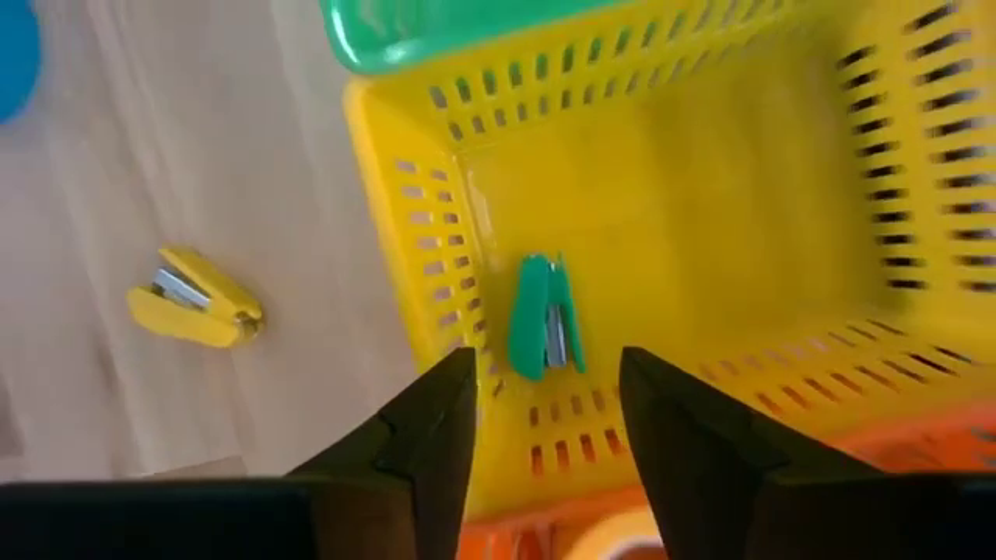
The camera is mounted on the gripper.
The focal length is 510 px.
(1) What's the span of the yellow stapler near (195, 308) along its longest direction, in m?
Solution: 0.04 m.
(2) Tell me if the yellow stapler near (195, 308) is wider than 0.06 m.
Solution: No.
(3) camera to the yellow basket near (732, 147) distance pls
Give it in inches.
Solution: 7 in.
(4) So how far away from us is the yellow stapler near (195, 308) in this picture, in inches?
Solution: 7 in.
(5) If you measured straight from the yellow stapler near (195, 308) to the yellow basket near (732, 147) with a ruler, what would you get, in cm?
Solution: 19 cm.
